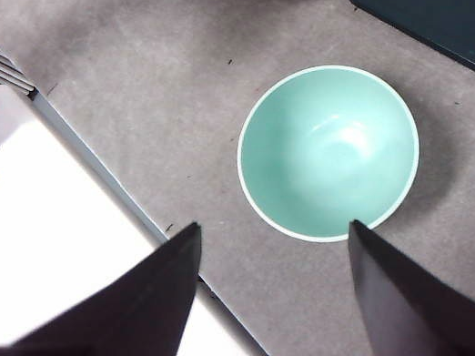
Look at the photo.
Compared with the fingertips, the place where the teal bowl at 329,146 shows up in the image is higher.
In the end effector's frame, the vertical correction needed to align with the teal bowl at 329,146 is 5.3cm down.
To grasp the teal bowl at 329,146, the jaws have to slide right.
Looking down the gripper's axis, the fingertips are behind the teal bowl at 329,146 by 19.6cm.
